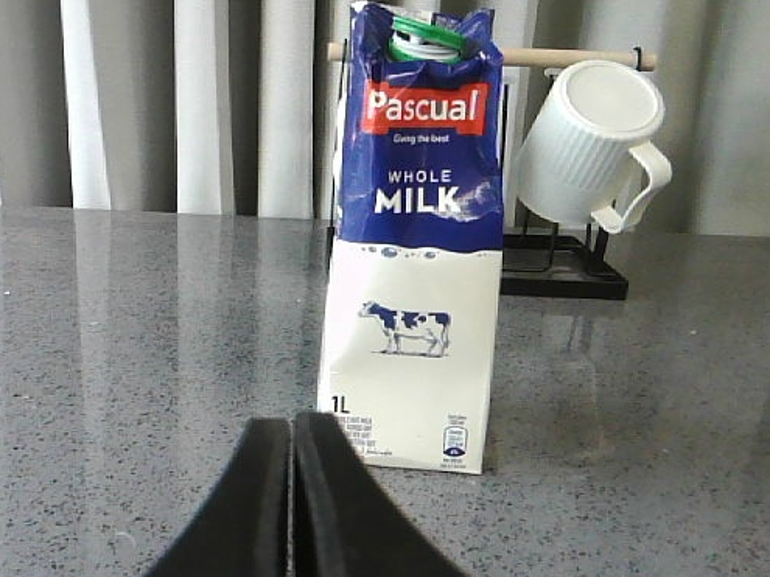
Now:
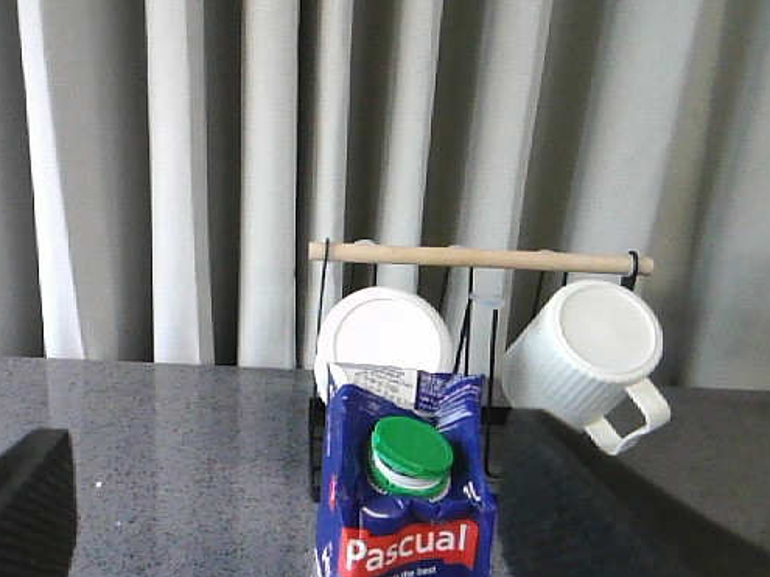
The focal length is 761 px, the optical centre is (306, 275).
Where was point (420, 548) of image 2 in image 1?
[435, 115]
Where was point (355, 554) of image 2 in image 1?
[376, 103]
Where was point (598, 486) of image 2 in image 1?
on the gripper
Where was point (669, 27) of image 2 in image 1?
out of view
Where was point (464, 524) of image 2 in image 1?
[475, 90]
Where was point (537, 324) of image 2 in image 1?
[547, 103]
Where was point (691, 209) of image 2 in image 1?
[695, 53]
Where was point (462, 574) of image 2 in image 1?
[473, 143]
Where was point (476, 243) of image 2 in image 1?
hidden
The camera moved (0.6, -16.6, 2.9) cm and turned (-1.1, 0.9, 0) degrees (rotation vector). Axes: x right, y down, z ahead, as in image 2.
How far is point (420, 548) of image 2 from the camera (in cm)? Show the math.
In image 1: (435, 115)
Lens distortion: small
Without the rotation = (435, 115) rotated by (1.1, -0.9, 0) degrees = (423, 100)
Parallax in y = 100 - 548 = -448 px
Pixels from centre = 100 - 275 = -175 px
Depth = (focal length * move down - pixels from centre * move ahead) / parallax = (761 * (-16.6) - (-175) * 2.9) / (-448) = (-12632.6 - (-507.5)) / (-448) = -12125.1 / (-448) = 27.1 cm
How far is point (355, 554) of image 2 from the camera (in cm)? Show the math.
In image 1: (376, 103)
Lens distortion: small
Without the rotation = (376, 103) rotated by (1.1, -0.9, 0) degrees = (364, 88)
Parallax in y = 88 - 554 = -466 px
Pixels from centre = 88 - 275 = -187 px
Depth = (focal length * move down - pixels from centre * move ahead) / parallax = (761 * (-16.6) - (-187) * 2.9) / (-466) = (-12632.6 - (-542.3)) / (-466) = -12090.3 / (-466) = 25.9 cm
